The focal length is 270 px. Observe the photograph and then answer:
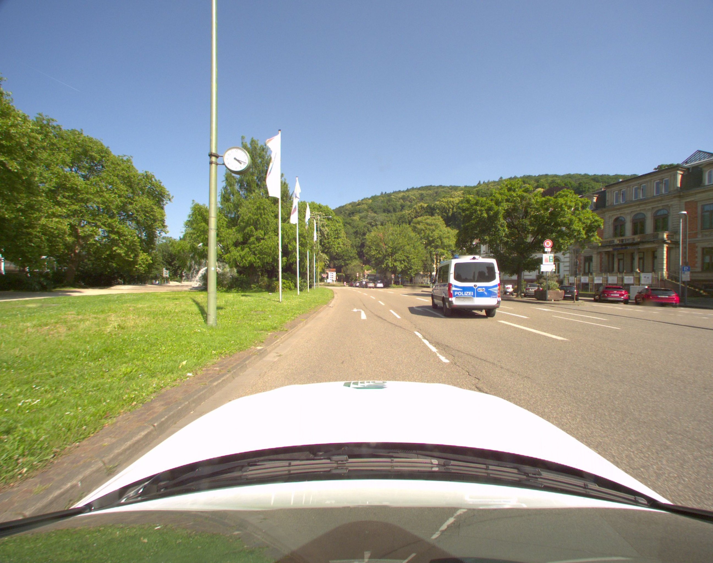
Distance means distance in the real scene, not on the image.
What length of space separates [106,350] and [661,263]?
1632 inches

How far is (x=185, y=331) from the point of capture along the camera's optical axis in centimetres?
650

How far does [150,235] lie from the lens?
4100cm

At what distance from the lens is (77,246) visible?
121 feet

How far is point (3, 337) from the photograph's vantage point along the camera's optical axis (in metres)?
4.81

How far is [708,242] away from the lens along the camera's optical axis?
1013 inches

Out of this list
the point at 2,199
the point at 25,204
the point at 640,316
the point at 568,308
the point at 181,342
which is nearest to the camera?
the point at 181,342

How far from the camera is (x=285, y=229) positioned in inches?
1011

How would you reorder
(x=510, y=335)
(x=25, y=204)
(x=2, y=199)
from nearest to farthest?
(x=510, y=335), (x=2, y=199), (x=25, y=204)

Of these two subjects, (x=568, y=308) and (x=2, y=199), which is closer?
(x=568, y=308)

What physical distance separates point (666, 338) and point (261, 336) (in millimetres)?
10655

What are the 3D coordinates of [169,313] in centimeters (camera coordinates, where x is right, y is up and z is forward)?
(-618, -106, 860)

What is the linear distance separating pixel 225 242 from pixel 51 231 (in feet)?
43.9

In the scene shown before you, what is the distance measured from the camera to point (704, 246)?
85.5 ft

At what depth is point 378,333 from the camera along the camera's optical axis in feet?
25.0

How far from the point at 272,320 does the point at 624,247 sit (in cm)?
3908

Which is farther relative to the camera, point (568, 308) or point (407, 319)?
point (568, 308)

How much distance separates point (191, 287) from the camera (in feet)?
113

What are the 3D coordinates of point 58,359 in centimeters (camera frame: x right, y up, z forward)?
(-470, -121, 413)

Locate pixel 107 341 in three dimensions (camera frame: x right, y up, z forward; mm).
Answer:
(-4918, -1172, 5174)

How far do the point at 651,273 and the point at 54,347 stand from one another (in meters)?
39.0

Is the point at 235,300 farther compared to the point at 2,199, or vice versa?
the point at 2,199

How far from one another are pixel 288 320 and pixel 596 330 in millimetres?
9737
